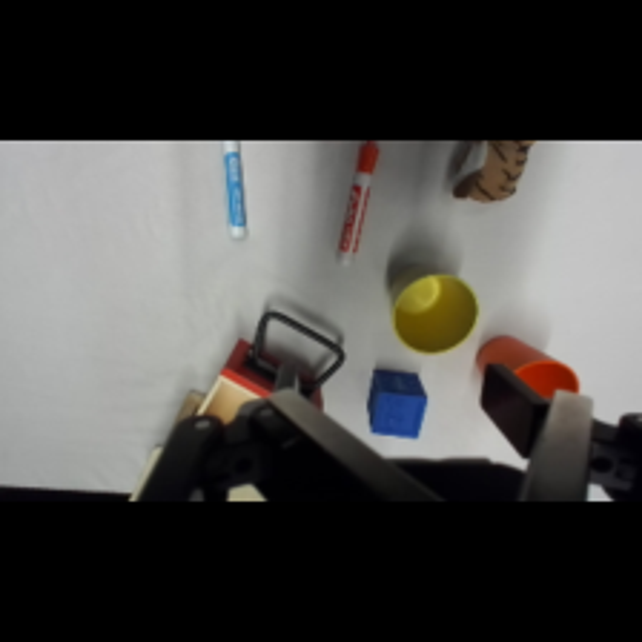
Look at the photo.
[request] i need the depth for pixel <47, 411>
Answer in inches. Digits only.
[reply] 18.4
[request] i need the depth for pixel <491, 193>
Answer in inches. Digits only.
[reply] 12.3
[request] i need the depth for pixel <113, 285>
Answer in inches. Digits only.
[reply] 15.7
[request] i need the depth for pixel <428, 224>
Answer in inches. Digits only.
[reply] 14.5
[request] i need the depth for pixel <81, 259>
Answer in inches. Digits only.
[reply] 15.4
